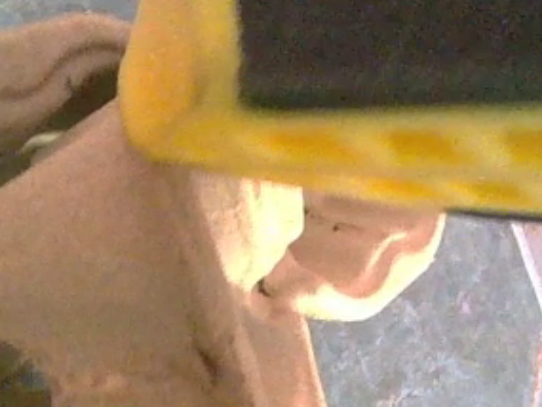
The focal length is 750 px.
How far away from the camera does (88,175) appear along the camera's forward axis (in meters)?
0.101

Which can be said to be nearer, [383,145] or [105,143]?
[383,145]

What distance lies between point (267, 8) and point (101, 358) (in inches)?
2.69

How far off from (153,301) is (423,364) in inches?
9.04

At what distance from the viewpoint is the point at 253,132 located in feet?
0.212

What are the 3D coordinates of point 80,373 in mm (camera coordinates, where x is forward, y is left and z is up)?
(112, 29, -26)

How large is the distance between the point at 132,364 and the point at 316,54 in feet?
0.222

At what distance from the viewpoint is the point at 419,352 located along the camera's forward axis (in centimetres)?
31.0

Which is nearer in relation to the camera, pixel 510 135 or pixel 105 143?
pixel 510 135

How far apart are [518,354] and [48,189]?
30.9cm

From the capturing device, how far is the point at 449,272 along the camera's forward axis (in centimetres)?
34.7

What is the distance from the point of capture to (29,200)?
107 millimetres

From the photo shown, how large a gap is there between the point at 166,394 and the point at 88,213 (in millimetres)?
28

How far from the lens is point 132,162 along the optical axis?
96 mm

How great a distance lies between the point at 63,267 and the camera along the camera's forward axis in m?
0.104

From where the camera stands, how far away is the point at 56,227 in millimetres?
103

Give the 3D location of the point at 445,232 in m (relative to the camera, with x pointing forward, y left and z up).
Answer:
(0.359, -0.084, -0.015)

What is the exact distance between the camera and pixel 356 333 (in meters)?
0.286

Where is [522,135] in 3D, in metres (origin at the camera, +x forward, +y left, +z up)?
(0.051, -0.017, 0.004)

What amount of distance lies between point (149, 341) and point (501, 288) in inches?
11.89
